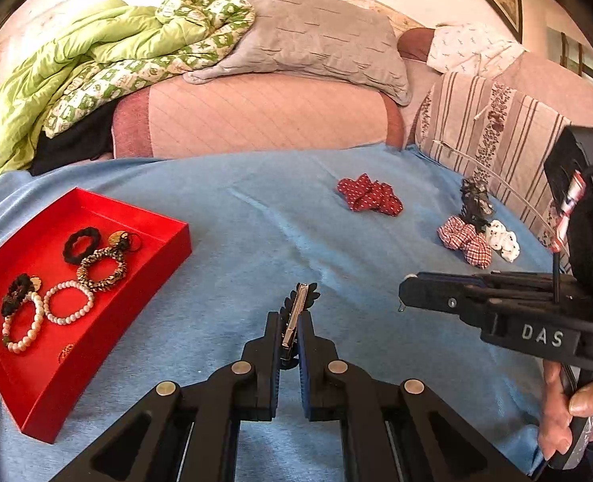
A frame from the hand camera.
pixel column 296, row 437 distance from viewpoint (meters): 0.11
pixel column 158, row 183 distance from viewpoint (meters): 0.34
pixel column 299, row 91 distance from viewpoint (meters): 0.52
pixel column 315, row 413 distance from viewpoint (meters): 0.06
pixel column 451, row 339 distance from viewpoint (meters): 0.19
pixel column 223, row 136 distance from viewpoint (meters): 0.49
